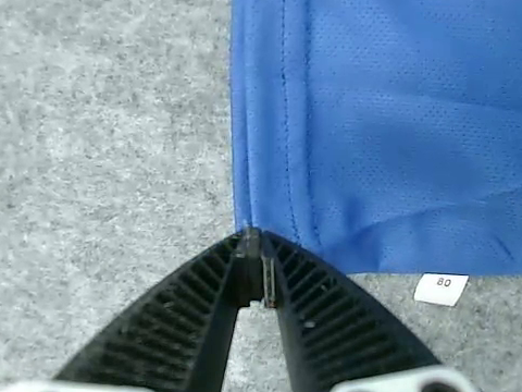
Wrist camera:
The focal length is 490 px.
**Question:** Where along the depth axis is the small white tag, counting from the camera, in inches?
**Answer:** 6.5

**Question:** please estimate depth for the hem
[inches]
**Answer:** 5.6

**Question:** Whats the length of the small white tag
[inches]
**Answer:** 0.6

